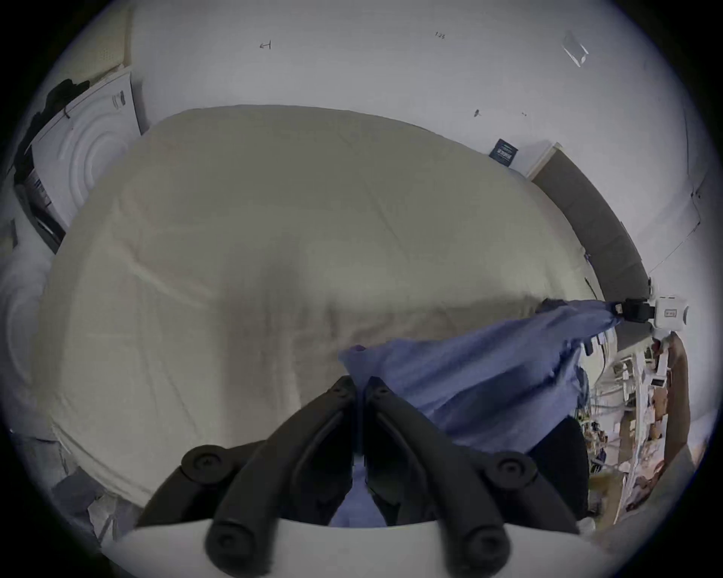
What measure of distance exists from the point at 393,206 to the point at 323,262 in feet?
0.64

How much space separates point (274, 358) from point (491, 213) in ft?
2.04

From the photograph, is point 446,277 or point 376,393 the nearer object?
point 376,393

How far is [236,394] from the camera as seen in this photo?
19.4 centimetres

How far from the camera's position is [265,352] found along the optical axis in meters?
0.23

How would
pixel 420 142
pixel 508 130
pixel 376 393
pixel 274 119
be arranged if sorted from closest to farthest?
1. pixel 376 393
2. pixel 274 119
3. pixel 420 142
4. pixel 508 130

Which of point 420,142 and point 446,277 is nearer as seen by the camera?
point 446,277

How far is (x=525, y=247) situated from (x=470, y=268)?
0.30 metres

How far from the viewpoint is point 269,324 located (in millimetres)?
241

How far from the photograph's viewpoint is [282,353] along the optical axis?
0.755 feet

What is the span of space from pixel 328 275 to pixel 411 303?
0.12 m

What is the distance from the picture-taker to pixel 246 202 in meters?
0.31

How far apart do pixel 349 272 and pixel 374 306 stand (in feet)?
0.20

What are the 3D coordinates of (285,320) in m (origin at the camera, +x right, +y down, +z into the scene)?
(-0.093, 0.037, 0.248)

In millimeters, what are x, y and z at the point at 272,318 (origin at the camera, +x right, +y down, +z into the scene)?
(-109, 35, 244)

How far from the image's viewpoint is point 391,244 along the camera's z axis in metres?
0.34

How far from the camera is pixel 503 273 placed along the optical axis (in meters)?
0.40

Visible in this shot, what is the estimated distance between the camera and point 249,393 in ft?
0.66

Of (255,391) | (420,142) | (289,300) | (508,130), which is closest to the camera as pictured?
(255,391)

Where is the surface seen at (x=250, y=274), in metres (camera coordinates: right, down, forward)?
(-0.149, -0.020, 0.260)

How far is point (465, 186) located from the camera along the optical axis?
541mm

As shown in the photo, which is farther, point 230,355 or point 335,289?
point 335,289

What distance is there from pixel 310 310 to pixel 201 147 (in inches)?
20.95
